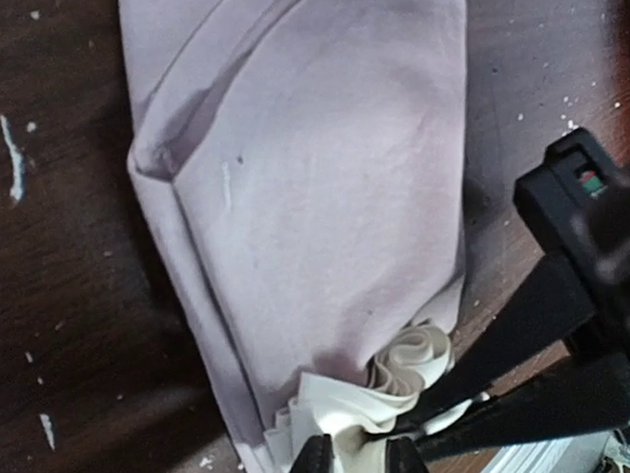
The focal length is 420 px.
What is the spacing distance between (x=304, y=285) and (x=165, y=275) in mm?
32

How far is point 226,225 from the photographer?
0.275 ft

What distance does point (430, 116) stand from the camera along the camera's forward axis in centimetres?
10.8

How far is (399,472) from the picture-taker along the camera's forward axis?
0.070 m

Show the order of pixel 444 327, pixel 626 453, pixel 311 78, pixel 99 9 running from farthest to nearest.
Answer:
pixel 626 453, pixel 444 327, pixel 311 78, pixel 99 9

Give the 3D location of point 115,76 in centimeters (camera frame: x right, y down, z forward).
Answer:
(-4.0, -3.1, 7.2)

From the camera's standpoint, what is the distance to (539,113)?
0.167 meters

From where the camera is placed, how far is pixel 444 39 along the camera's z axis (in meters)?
0.109

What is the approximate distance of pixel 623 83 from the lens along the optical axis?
245 mm

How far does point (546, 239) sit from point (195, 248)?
0.282 feet

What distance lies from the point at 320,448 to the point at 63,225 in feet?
0.221

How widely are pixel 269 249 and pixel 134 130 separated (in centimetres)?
3.8

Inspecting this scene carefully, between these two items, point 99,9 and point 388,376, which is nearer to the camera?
point 99,9

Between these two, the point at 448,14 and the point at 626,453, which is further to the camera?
the point at 626,453

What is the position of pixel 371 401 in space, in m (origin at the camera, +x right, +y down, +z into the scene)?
(0.014, 0.043, 0.102)

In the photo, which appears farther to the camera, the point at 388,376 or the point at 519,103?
the point at 519,103

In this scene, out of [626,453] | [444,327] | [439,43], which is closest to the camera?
[439,43]

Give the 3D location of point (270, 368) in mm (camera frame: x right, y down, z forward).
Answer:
(-11, 31, 96)

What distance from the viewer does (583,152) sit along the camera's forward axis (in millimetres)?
94

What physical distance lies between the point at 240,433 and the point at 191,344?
0.030 m

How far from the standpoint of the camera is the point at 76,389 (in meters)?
0.078

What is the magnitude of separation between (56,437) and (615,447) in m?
0.811

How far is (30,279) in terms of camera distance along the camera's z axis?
0.070 meters
